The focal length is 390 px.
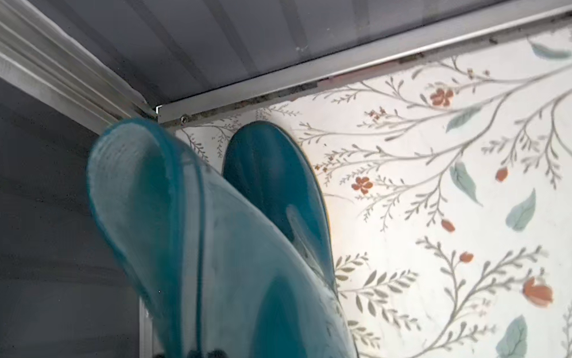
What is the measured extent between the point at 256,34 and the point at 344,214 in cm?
17.2

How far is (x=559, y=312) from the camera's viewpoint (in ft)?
1.019

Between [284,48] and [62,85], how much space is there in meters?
0.221

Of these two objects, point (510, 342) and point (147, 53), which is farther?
point (147, 53)

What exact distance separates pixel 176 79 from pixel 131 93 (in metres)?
0.055

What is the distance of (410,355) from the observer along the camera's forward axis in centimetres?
32.0

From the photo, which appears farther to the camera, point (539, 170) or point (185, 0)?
point (539, 170)

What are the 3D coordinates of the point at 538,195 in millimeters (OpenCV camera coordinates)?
(170, 9, 329)

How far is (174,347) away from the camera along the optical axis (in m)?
0.078

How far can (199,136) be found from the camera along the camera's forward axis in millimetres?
401

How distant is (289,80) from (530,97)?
19.0cm

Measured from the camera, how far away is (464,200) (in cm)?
33.7

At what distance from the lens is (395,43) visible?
15.35 inches

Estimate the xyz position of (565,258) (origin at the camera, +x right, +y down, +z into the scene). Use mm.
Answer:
(177, 47, 317)

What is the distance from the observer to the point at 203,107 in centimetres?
42.7

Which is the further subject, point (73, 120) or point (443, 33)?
point (443, 33)

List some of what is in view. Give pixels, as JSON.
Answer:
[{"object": "dark teal rain boot", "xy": [238, 315]}]

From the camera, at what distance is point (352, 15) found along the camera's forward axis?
1.200ft
